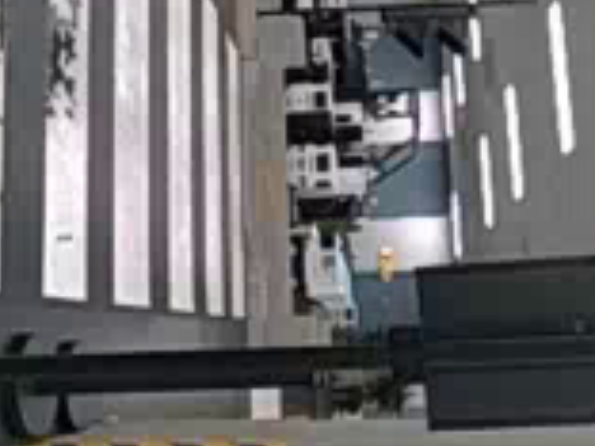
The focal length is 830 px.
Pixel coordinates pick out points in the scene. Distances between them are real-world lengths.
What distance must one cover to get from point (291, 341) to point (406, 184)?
3493mm

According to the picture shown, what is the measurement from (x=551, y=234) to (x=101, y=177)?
513.6 centimetres

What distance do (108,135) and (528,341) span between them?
2.268 meters

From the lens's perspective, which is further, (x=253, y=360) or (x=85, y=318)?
(x=85, y=318)

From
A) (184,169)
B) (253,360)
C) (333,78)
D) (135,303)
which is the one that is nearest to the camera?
(253,360)

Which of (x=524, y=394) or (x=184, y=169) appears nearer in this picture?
(x=524, y=394)

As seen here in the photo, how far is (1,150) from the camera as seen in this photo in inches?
96.29

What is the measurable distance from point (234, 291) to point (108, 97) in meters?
3.098

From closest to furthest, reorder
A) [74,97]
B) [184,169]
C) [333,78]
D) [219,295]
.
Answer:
[74,97] < [184,169] < [219,295] < [333,78]

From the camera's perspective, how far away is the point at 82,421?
3.065m

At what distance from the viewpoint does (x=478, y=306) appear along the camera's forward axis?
1747 millimetres

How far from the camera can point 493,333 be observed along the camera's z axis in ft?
5.590

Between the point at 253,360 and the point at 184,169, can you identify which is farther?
the point at 184,169

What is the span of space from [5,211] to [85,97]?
0.890 meters

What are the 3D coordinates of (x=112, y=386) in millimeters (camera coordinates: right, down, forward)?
(-398, 350, 1770)

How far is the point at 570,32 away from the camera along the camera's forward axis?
257.33 inches

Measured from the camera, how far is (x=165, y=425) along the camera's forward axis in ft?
9.142

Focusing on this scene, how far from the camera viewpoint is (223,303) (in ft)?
19.243

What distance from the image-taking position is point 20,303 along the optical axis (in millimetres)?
2562

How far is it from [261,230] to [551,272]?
586.5 cm

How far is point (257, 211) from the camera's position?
756.1cm

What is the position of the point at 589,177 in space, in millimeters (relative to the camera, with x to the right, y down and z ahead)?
(2148, -347, 6239)

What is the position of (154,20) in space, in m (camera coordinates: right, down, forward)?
(-0.761, -1.073, 4.307)
